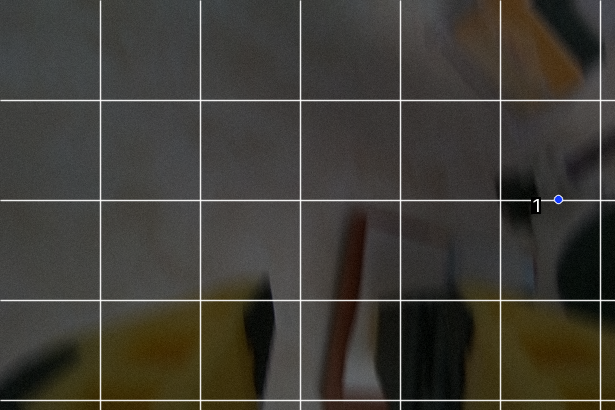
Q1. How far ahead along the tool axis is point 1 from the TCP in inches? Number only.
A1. 4

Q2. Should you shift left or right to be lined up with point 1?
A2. right

